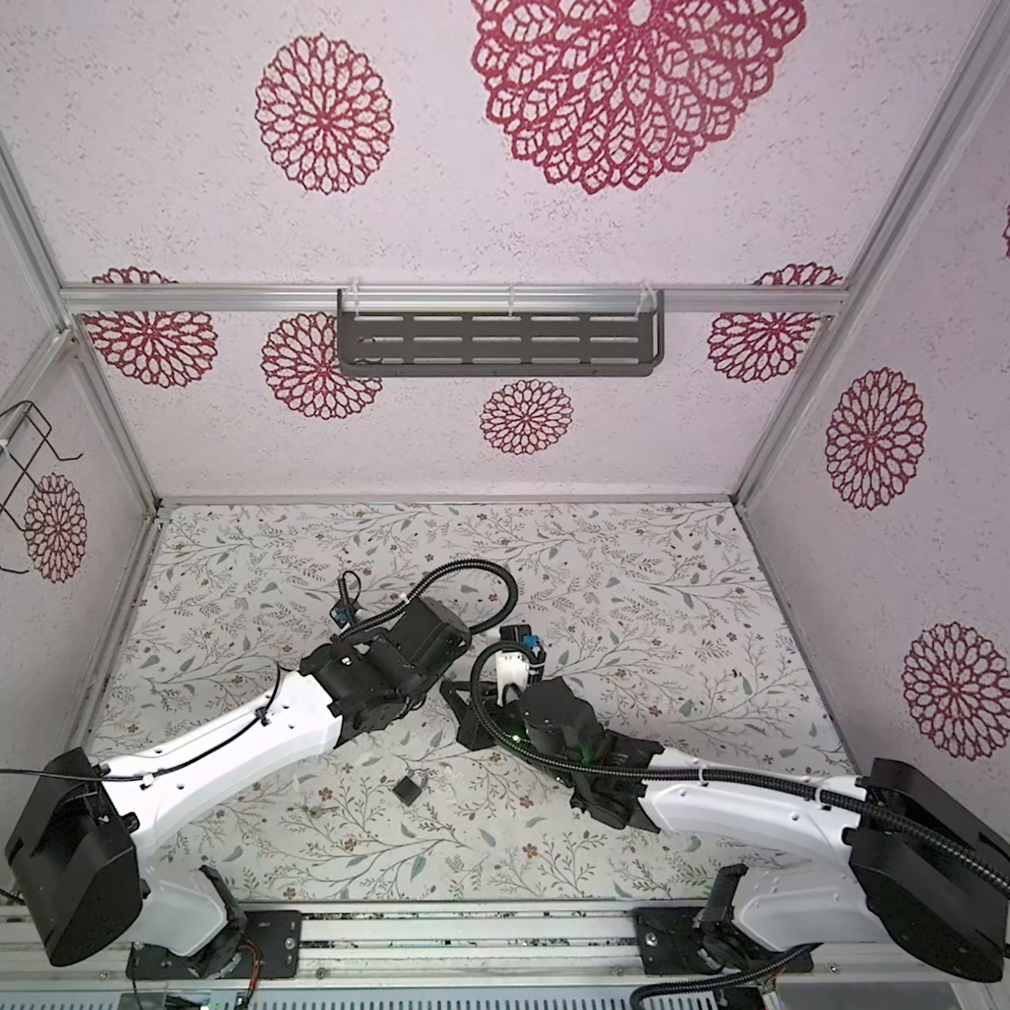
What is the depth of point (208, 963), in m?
0.647
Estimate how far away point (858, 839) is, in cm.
43.9
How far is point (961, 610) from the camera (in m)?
0.787
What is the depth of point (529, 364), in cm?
94.9
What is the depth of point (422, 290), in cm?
94.0
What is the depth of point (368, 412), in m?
1.132
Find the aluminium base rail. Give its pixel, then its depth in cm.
(351, 946), 76.7 cm
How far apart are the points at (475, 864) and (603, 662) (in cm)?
37.5
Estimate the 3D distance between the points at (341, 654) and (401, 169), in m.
0.657
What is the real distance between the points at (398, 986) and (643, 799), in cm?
39.2
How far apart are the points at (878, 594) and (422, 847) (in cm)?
76.3
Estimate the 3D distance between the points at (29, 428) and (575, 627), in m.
0.864
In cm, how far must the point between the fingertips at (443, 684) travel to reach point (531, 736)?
19.0
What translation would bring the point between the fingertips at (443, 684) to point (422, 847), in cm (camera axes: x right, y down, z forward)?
-2.7, 22.1, 2.5
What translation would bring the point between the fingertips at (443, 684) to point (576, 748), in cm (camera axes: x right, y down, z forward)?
12.3, 2.4, -19.1
